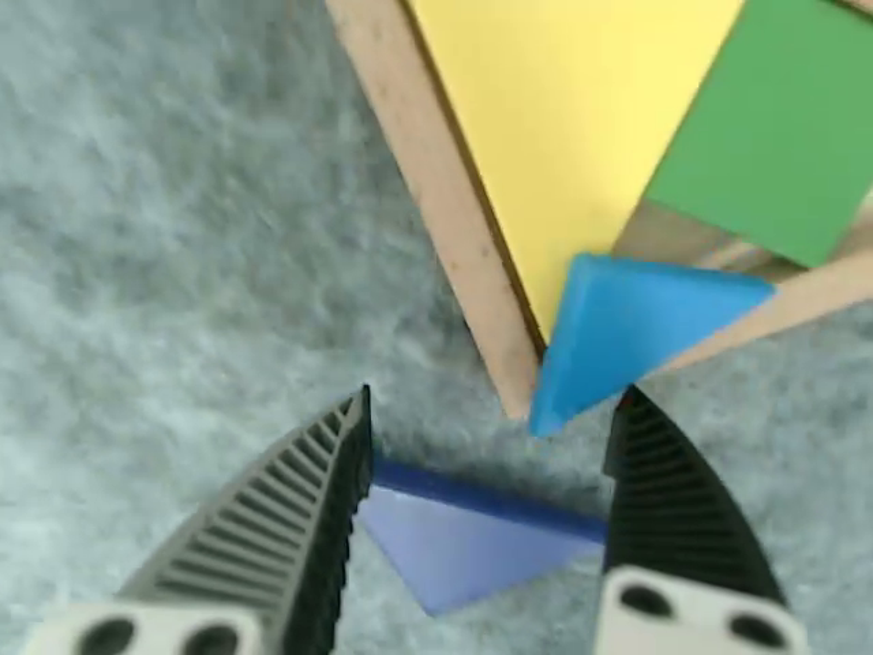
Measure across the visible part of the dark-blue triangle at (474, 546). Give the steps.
Physical size ≈ 2.9 cm
Endpoints: (456, 607), (493, 487)
Size in pixels = √((493 - 456)² + (607 - 487)²) = 126 px
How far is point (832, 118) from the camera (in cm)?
9.3
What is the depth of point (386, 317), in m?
0.12
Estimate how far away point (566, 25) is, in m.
0.09
